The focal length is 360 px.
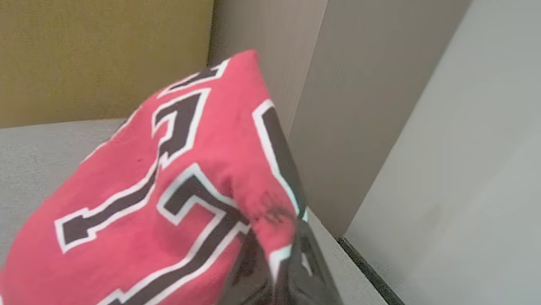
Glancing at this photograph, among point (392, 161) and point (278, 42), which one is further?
point (392, 161)

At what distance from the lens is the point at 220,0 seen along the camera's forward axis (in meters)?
0.496

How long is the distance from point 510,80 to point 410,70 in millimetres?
113

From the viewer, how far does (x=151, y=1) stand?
0.420m

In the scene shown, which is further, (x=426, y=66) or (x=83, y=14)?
(x=426, y=66)

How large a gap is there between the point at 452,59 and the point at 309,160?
0.224 meters

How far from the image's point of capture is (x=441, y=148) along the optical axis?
492mm

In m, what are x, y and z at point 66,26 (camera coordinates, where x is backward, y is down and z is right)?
(-0.388, -0.130, -0.211)

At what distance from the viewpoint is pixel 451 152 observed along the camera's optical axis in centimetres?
48.2

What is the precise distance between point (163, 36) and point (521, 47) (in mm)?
412

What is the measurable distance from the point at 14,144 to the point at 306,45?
28.9 centimetres

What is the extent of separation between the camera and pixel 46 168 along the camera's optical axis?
0.298 m

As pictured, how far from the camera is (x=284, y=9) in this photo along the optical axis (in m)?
0.398

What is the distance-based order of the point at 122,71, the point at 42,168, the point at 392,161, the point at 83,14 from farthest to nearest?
the point at 392,161
the point at 122,71
the point at 83,14
the point at 42,168

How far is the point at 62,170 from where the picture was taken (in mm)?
301

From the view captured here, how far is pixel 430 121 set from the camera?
50.3cm

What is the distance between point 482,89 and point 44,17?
0.496m

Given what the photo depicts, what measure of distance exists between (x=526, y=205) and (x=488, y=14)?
23.1cm

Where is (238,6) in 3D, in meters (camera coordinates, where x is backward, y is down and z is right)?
(-0.467, -0.177, -0.040)

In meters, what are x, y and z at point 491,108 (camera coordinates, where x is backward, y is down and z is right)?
(-0.436, -0.053, 0.269)

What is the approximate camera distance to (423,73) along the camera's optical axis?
479 millimetres

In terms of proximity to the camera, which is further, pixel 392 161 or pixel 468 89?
pixel 392 161

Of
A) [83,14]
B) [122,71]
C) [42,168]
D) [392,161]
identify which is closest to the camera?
[42,168]
